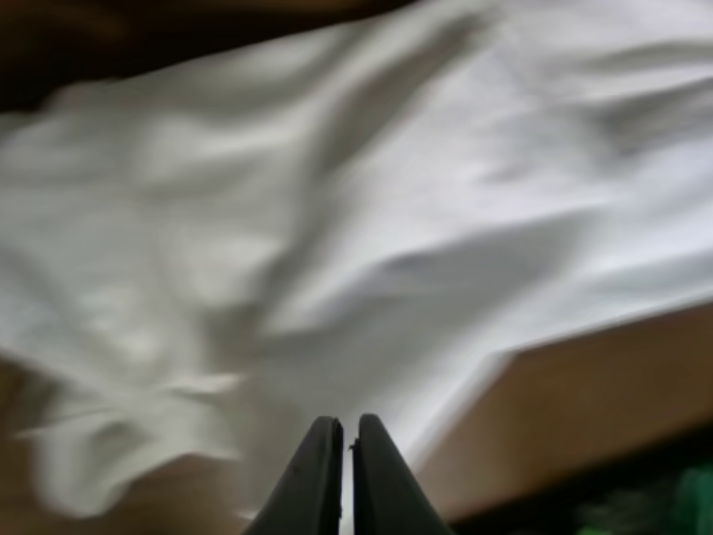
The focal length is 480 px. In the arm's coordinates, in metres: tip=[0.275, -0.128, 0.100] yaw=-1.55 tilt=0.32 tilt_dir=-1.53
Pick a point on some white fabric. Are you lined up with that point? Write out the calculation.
White fabric: at (266, 242)
Going straight down, the gripper lands at: (249, 242)
Gap right in the image ≈ 0.006 m
Gap up in the image ≈ -0.001 m
Image right, in the arm's axes = (cos(yaw), sin(yaw)) = (cos(-1.55), sin(-1.55)) = (0.021, -1.000)
Image up, in the arm's axes = (-sin(yaw), cos(yaw)) = (1.000, 0.021)
Move = gap right × image right + gap up × image up = 0.006 × (0.021, -1.000) + (-0.001) × (1.000, 0.021) = (-0.001, -0.006) m
New position = tip + move = (0.275, -0.128) + (-0.001, -0.006) = (0.274, -0.134) m
Length of the move = √((-0.001)² + (-0.006)²) = 0.006 m
Lined up (within 0.02 m)? 0.006 < 0.02, so yes
